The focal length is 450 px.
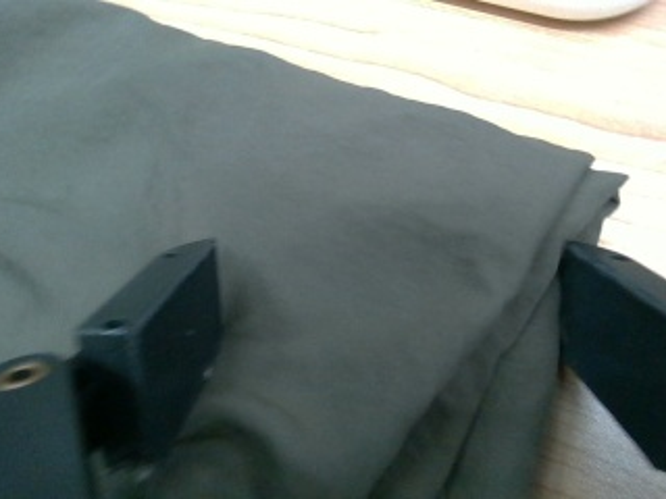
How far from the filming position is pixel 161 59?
133mm

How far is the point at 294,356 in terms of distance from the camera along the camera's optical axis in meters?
0.084

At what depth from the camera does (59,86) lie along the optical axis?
12.8cm

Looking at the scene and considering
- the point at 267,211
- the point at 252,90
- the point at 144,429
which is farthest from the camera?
the point at 252,90

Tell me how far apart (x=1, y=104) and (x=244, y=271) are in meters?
0.092

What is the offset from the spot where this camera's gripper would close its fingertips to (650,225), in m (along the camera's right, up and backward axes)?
(0.070, 0.013, -0.001)

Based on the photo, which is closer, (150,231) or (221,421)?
(221,421)

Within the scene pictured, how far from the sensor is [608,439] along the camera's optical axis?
9.1 centimetres

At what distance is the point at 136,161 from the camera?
4.30 inches

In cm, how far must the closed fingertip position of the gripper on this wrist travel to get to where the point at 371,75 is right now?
7.2

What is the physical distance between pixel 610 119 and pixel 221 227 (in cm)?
11.5

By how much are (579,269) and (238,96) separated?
0.309ft

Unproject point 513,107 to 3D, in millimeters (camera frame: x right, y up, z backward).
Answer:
(55, 43, -136)

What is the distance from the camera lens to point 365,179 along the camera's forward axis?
10.0cm

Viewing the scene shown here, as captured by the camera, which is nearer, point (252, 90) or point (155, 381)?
point (155, 381)

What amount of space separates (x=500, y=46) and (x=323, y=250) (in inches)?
4.13

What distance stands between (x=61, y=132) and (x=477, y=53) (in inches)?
5.01

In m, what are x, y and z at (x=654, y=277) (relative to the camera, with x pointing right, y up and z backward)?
(0.052, -0.005, -0.072)

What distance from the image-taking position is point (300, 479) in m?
0.074

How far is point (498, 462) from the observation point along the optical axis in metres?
0.075

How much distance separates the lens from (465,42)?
0.152 m

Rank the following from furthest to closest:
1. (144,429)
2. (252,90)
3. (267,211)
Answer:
1. (252,90)
2. (267,211)
3. (144,429)

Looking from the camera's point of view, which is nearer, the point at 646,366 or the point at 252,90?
the point at 646,366

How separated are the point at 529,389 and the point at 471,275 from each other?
23 mm

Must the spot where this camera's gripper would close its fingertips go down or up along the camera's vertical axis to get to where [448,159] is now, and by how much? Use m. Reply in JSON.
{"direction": "up", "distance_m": 0.027}

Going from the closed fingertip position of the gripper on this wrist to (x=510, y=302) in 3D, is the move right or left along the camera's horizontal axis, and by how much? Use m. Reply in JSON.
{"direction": "right", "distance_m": 0.023}

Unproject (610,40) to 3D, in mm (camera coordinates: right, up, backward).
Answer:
(92, 69, -146)
